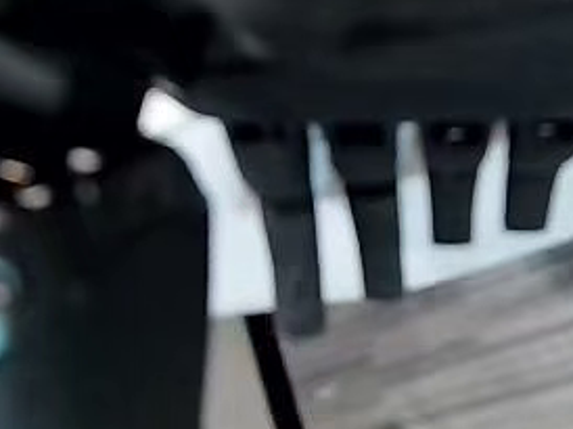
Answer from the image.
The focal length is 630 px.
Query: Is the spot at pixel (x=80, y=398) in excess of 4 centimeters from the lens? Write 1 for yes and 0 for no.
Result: 1
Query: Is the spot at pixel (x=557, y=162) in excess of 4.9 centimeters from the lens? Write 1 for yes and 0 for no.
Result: 1
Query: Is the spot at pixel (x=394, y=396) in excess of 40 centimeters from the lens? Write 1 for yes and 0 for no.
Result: 1
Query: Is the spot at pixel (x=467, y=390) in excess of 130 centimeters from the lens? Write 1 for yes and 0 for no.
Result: 0
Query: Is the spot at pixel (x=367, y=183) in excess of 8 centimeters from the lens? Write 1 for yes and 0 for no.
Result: 1
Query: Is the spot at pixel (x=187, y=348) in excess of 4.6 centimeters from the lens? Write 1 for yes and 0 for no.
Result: 1
